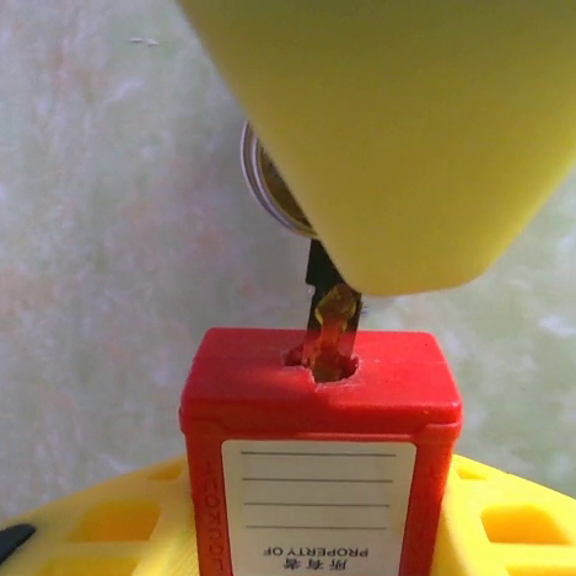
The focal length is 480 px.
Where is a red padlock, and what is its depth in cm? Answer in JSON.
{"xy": [322, 456], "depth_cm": 6.5}
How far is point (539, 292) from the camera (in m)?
0.268
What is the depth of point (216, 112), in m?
0.348
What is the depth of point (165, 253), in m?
0.377
